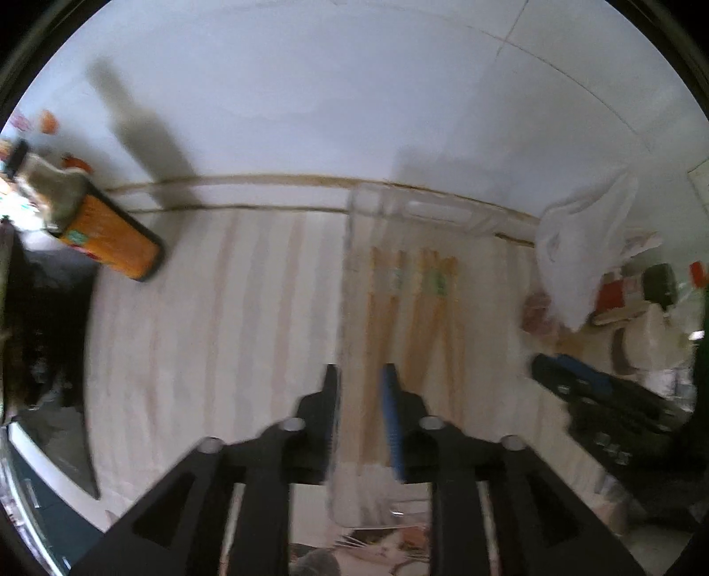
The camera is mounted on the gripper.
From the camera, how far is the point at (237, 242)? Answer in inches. Along the camera's viewing axis, the point at (237, 242) is 11.1 in out.
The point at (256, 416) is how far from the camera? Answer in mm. Relative to the camera, the point at (256, 416) sits at a depth of 248 mm.
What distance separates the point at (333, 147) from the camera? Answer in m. Along the camera's viewing axis, the point at (333, 147) is 0.215 m out.
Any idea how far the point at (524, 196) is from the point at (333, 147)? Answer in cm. The direct distance between the point at (524, 196) and the point at (333, 147) works out to 21.2 cm.
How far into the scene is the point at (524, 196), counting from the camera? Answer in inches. Seen from the camera, the point at (524, 196) lies at a depth of 9.6 in.
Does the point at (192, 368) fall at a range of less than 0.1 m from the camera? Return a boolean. false
